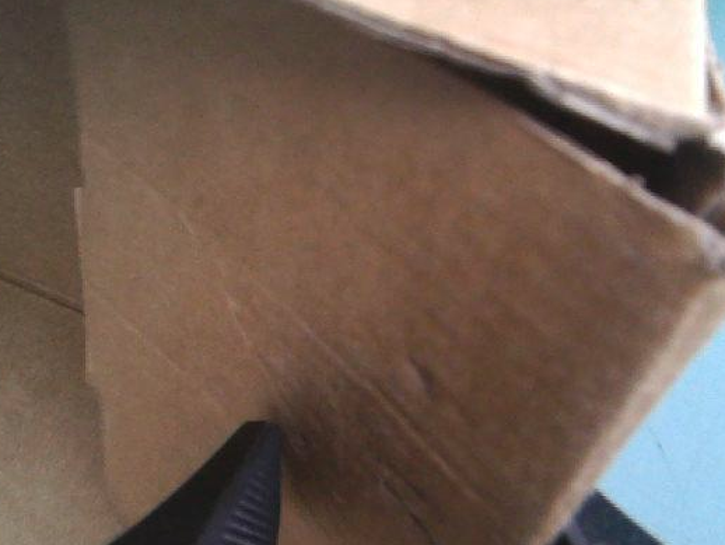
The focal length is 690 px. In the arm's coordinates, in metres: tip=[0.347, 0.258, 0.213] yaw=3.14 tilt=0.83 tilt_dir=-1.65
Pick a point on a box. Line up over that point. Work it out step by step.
Box: at (396, 268)
Where the gripper would land: (388, 473)
Error right in the picture ≈ -0.004 m
Error up in the picture ≈ 0.017 m
Picture right, in the arm's axes = (cos(yaw), sin(yaw)) = (cos(3.14), sin(3.14)) = (-1.000, 0.002)
Picture up, in the arm's axes = (-sin(yaw), cos(yaw)) = (-0.002, -1.000)
Move = error right * picture right + error up * picture up = -0.004 * (-1.000, 0.002) + 0.017 * (-0.002, -1.000) = (0.004, -0.017) m
Target = tip + move = (0.347, 0.258) + (0.004, -0.017) = (0.351, 0.241) m
Distance to move = sqrt(0.004^2 + (-0.017)^2) = 0.017 m
Lined up already (within 0.02 m)? 0.017 < 0.02, so yes
